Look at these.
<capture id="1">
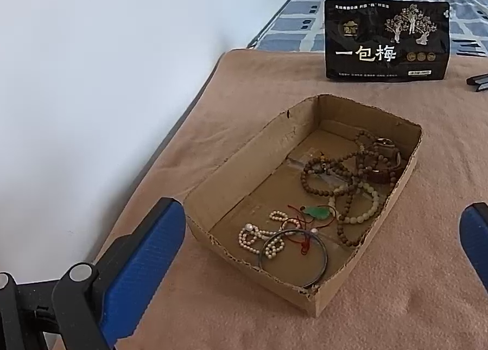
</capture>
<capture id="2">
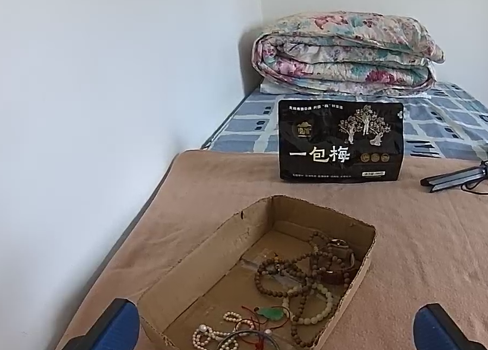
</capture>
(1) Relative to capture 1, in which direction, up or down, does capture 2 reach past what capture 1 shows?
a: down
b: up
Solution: b
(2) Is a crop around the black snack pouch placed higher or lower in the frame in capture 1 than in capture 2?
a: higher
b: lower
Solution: a
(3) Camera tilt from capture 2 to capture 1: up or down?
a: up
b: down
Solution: b
